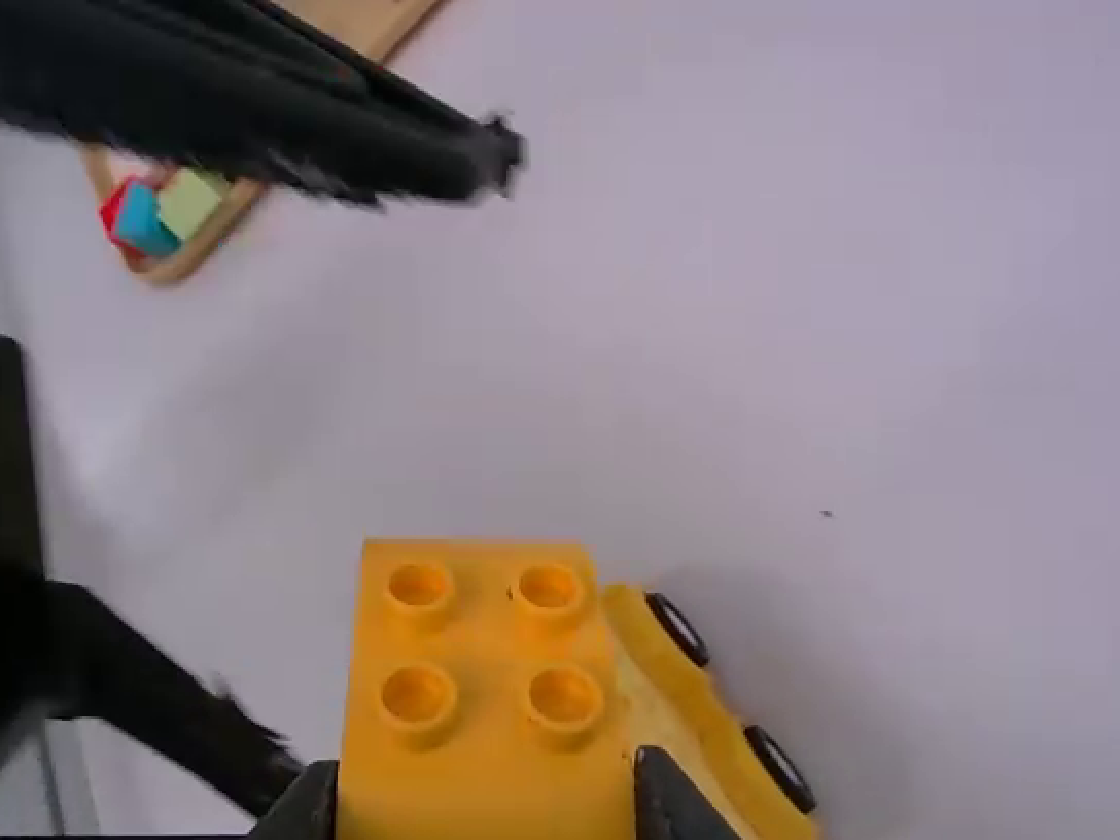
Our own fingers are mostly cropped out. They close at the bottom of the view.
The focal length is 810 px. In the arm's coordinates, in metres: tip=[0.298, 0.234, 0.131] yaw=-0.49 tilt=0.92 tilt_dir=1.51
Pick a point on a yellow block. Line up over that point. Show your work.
Yellow block: at (478, 826)
Going straight down, the gripper lands at: (490, 799)
Error right in the picture: about 0.005 m
Error up in the picture: about -0.003 m
Picture right, in the arm's axes = (cos(yaw), sin(yaw)) = (cos(-0.49), sin(-0.49)) = (0.882, -0.471)
Picture up, in the arm's axes = (-sin(yaw), cos(yaw)) = (0.471, 0.882)
Move = error right * picture right + error up * picture up = 0.005 * (0.882, -0.471) + (-0.003) * (0.471, 0.882) = (0.003, -0.005) m
New position = tip + move = (0.298, 0.234) + (0.003, -0.005) = (0.301, 0.229) m
Length of the move = sqrt(0.003^2 + (-0.005)^2) = 0.006 m
Already lined up (within 0.02 m)? 0.006 < 0.02, so yes
